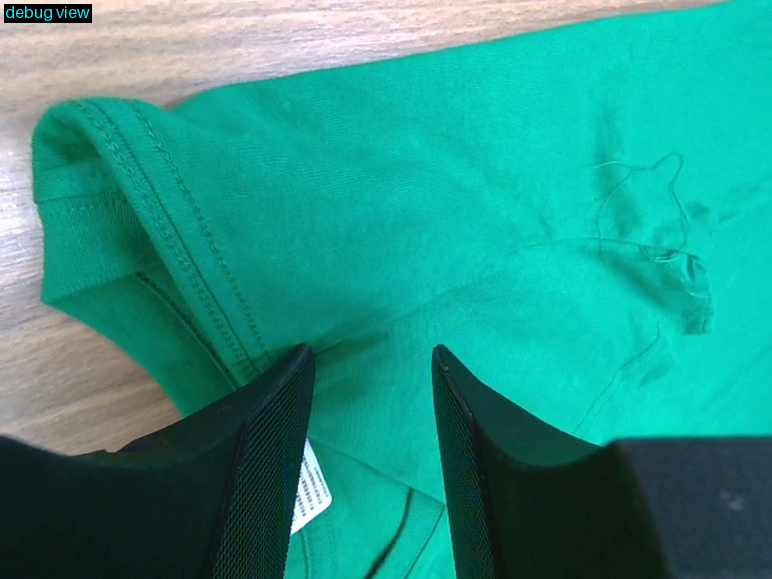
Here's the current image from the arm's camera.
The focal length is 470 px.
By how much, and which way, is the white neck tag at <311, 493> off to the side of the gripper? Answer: I'd say 2.0cm to the left.
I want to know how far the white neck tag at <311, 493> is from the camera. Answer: Depth: 15.8cm.
